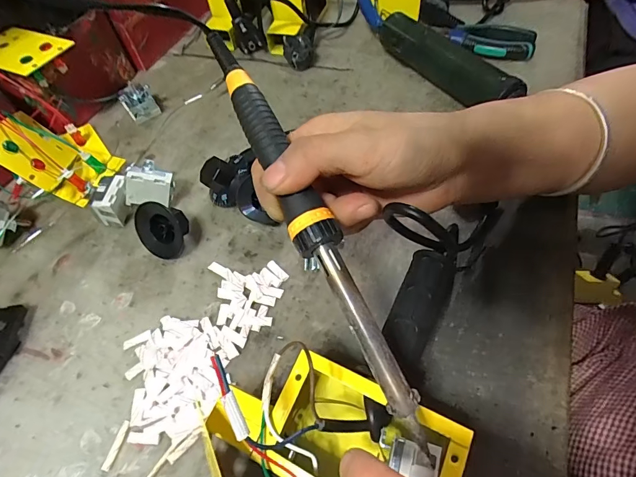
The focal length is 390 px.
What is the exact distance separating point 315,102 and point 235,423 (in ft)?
1.15

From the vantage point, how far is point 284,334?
27.7cm

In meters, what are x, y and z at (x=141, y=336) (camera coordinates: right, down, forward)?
(-0.130, 0.072, 0.284)

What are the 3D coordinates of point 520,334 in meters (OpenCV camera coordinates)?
(0.136, 0.065, 0.260)

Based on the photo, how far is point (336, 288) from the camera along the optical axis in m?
0.19

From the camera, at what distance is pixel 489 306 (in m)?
0.27

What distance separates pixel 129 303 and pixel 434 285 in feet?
0.76

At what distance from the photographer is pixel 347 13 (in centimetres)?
53.1

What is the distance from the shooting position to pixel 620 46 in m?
0.84

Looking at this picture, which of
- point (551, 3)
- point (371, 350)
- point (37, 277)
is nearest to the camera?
point (371, 350)

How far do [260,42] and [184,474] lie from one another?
0.46 metres

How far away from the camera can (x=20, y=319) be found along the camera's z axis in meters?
0.30

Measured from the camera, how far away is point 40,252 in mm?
341

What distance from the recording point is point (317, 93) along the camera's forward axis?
432mm

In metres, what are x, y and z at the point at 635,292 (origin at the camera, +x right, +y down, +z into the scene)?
(0.961, 0.164, 1.171)

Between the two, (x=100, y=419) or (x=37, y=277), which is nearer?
(x=100, y=419)

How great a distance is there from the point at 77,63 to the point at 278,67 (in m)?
0.22

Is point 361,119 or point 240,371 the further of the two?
point 240,371

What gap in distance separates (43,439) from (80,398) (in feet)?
0.10

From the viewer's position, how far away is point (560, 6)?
498 millimetres

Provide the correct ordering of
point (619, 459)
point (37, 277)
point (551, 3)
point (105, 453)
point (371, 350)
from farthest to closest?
point (551, 3) → point (37, 277) → point (619, 459) → point (105, 453) → point (371, 350)

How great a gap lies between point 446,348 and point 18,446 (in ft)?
0.94

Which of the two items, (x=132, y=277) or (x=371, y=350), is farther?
(x=132, y=277)
